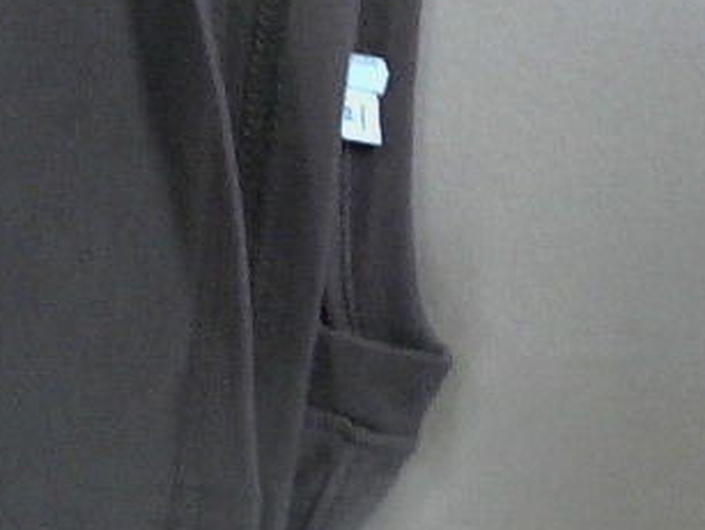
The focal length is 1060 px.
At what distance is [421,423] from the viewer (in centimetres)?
23.2

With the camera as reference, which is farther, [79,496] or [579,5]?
[579,5]

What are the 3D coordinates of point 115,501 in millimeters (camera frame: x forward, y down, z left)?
(223, 49, 49)

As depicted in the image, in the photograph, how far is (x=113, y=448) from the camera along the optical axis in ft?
0.732

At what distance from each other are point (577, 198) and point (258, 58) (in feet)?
0.260

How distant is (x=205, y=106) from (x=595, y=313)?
100 millimetres

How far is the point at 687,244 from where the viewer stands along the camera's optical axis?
0.247m

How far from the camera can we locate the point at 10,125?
220 mm

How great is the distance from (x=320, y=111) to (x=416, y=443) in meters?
0.075

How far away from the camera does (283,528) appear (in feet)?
0.752

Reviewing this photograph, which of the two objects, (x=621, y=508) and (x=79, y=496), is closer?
(x=79, y=496)

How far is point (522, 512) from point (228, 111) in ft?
0.363

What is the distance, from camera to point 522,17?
24.1 cm

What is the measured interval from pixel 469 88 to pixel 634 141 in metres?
0.041

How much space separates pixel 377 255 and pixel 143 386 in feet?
0.187

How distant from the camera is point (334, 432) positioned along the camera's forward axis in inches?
9.04

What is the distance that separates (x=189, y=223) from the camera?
225 millimetres

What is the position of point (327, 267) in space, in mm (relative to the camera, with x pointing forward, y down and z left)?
(231, 0, 5)

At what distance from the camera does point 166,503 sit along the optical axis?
22.5 centimetres

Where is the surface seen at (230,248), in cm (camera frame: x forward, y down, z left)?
(22.7, -0.3, 2.6)
